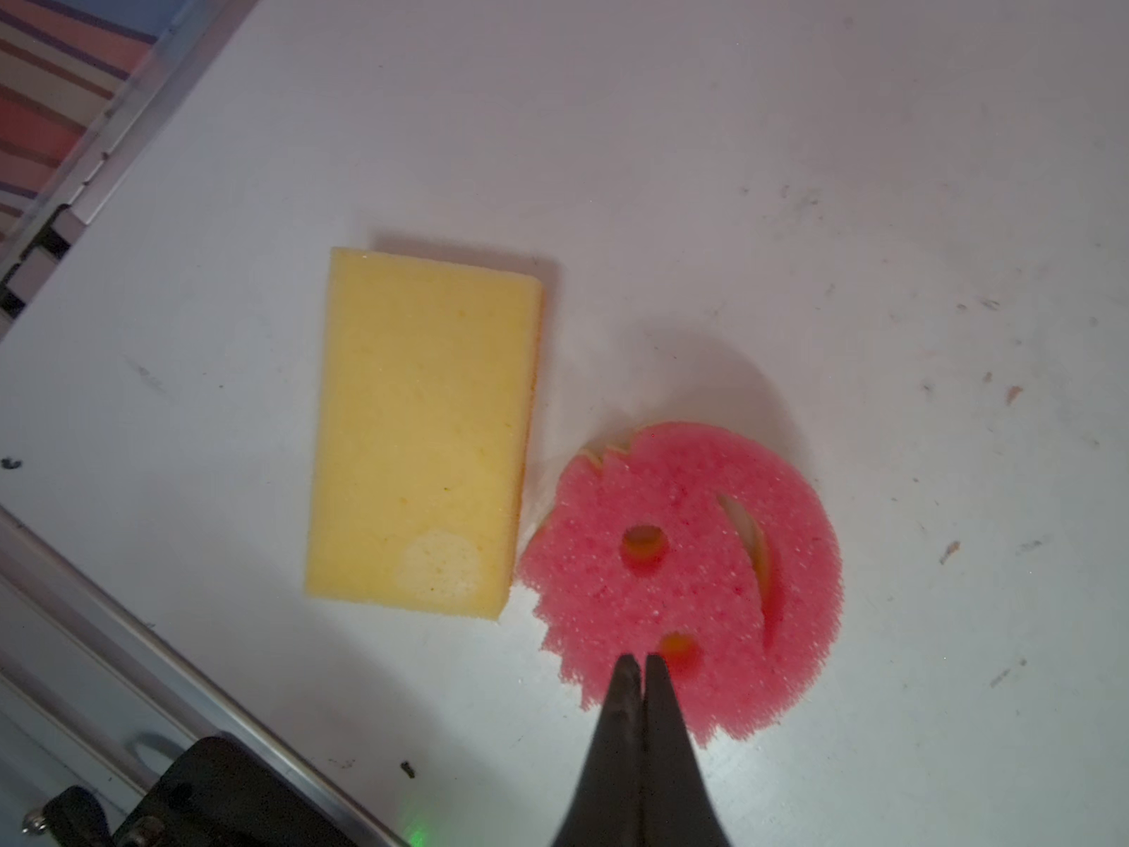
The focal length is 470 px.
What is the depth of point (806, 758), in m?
0.20
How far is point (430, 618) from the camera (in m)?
0.19
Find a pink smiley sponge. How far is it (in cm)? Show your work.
Position in the image: (688, 571)
Edges: (550, 513), (828, 656)
Span in pixels = sqrt((828 - 550)**2 + (656 - 513)**2) = 313 px
Physical span ~ 10.3 cm
Distance from the camera = focal length * physical span / span in pixels = 470 * 10.3 / 313 = 15.5 cm
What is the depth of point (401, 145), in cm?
17.3
